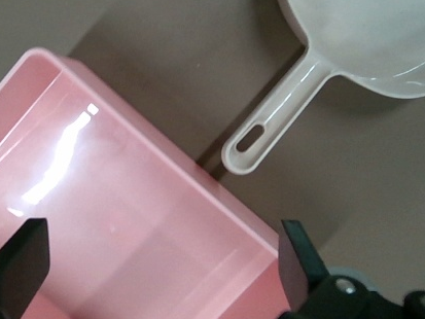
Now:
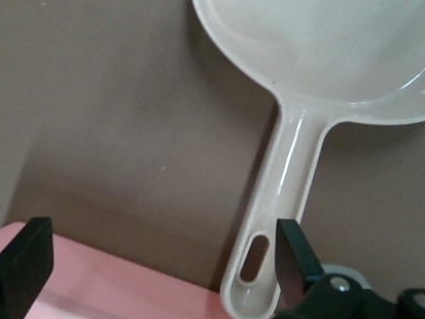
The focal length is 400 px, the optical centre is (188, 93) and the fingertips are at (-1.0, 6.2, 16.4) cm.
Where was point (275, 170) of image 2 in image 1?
[284, 92]
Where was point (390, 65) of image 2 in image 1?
[387, 58]
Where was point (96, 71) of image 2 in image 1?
out of view
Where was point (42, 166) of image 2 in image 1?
[109, 28]
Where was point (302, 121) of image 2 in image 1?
[314, 67]
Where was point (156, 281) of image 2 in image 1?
[164, 138]
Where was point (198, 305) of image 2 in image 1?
[189, 162]
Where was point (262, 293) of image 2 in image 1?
[246, 161]
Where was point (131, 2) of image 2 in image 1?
out of view
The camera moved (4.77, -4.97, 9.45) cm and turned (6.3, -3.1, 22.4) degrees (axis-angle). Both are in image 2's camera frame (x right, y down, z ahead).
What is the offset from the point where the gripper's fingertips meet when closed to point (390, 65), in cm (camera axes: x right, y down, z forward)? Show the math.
Same point in image 1: (387, 58)
Lens distortion: small
Corrected for the turn = (387, 58) rotated by (-6.3, 3.1, -22.4) degrees = (391, 22)
Disparity in y = 22 - 65 = -43 px
Pixels from centre = 22 - 93 = -71 px
Depth = (focal length · move down - pixels from centre · move ahead) / disparity = (400 · (-4.97) - (-71) · 9.45) / (-43) = (-1988 - (-670.95)) / (-43) = -1317.05 / (-43) = 30.6 cm
Right of the camera = (x - centre x) · depth / focal length = (390 - 188) · 30.6 / 400 = 15.5 cm
Down from the camera = (y - centre y) · depth / focal length = (65 - 93) · 30.6 / 400 = -2.1 cm
Offset = (right, down, depth) - fingertips = (15.5, -2.1, 30.6) - (-1.0, 6.2, 16.4) = (16.5, -8.3, 14.2) cm
Would closing now pinch that exact spot? no
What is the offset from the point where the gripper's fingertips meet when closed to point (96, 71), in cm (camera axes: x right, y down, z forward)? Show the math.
Same point in image 1: out of view, so can't triangulate
Depth ≈ 31.3 cm
Right of the camera = (x - centre x) · depth / focal length = (96 - 188) · 31.3 / 400 = -7.2 cm
Down from the camera = (y - centre y) · depth / focal length = (71 - 93) · 31.3 / 400 = -1.7 cm
Offset = (right, down, depth) - fingertips = (-7.2, -1.7, 31.3) - (-1.0, 6.2, 16.4) = (-6.2, -7.9, 14.9) cm
Would closing now pinch that exact spot? no
